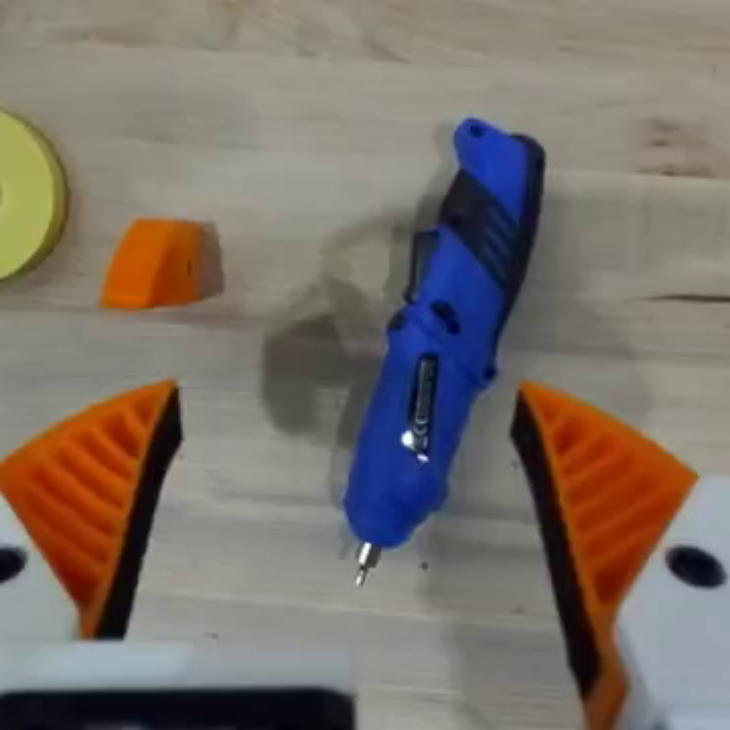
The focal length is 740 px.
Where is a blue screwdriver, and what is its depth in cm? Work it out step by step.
Position in the image: (471, 252)
Endpoints: (386, 548), (504, 133)
Apparent size = sqrt((504 - 386)^2 + (548 - 133)^2) = 431 px
Physical size ≈ 20.1 cm
Depth = focal length * physical size / apparent size = 740 * 20.1 / 431 = 34.5 cm
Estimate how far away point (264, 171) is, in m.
0.375
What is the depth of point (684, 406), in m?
0.378
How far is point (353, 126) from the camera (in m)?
0.370
